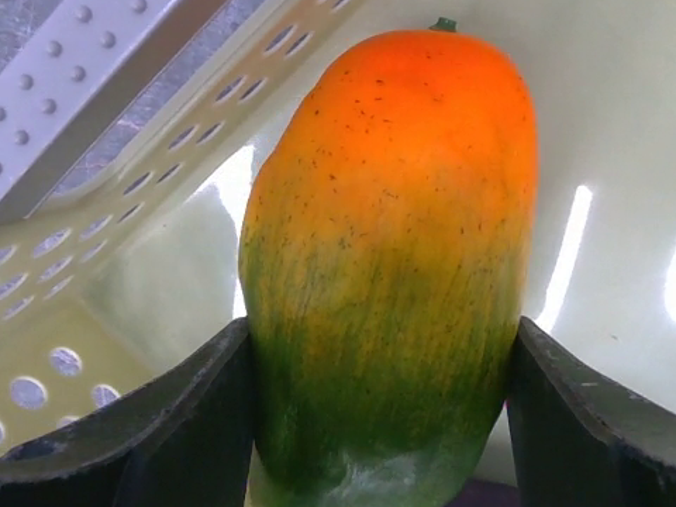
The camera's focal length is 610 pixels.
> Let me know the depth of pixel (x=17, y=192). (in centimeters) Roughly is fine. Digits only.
9
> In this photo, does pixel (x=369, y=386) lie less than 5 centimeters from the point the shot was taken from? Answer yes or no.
no
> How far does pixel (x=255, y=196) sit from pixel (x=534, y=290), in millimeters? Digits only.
88
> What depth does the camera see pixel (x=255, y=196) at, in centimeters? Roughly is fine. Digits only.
12
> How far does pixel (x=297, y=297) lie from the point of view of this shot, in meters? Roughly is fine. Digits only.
0.11
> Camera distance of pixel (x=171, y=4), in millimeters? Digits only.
80
